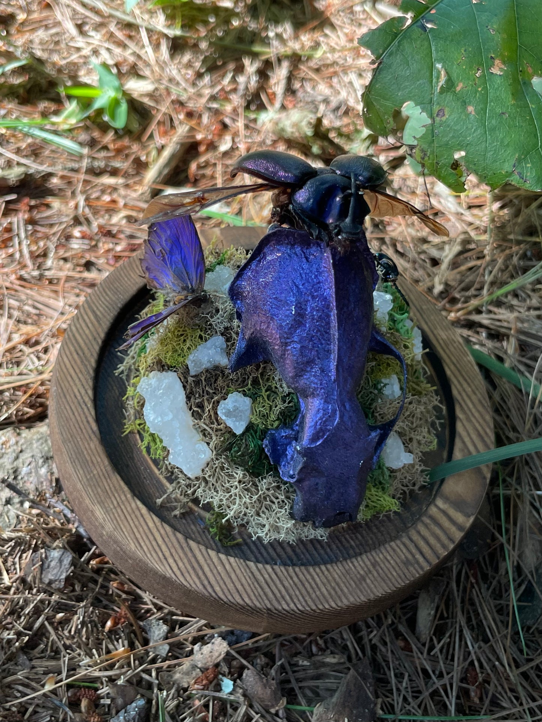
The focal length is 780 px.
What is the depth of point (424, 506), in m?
0.267
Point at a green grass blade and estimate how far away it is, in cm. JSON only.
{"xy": [509, 562], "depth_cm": 29.2}
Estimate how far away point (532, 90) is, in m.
0.268
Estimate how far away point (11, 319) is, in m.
0.345
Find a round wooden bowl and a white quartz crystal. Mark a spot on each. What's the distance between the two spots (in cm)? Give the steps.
Round wooden bowl: pixel (253, 564), depth: about 24.5 cm
White quartz crystal: pixel (173, 421), depth: about 25.2 cm
Offset in the image plane: about 5.2 cm
Depth offset = 25.2 - 24.5 = 0.7 cm
Total distance = sqrt(offset in the image plane^2 + depth offset^2) = sqrt(5.2^2 + 0.7^2) = 5.2 cm
